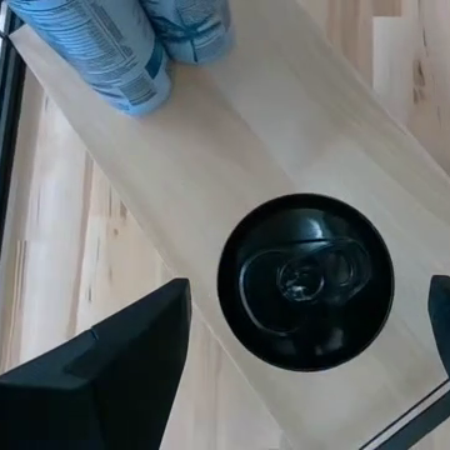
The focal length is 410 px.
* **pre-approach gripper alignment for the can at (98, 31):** 4 in to the left, then 3 in up
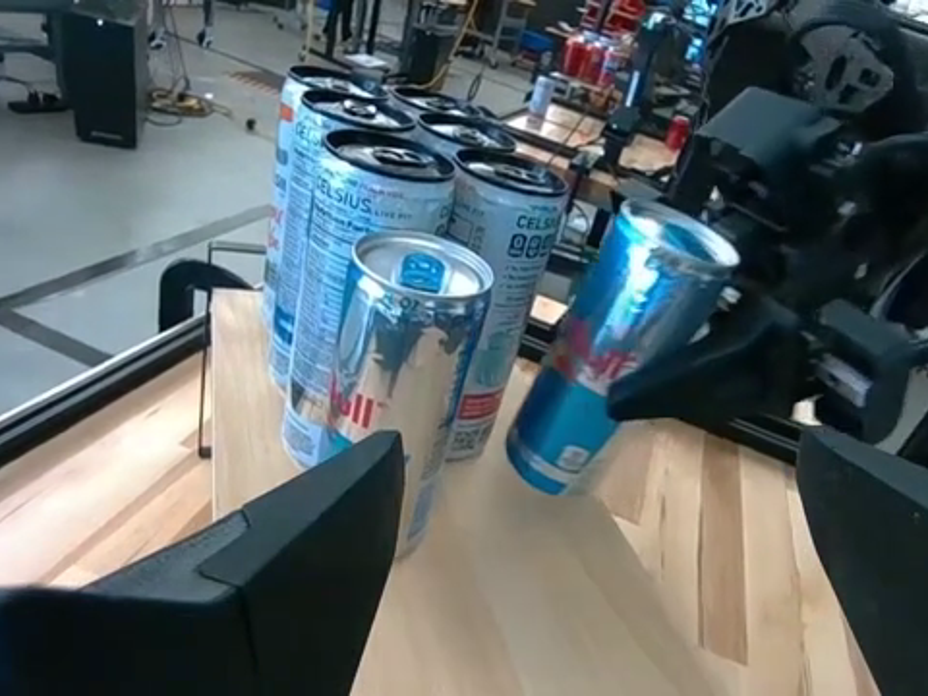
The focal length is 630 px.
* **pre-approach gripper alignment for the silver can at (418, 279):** 2 in to the left, then 0 in up
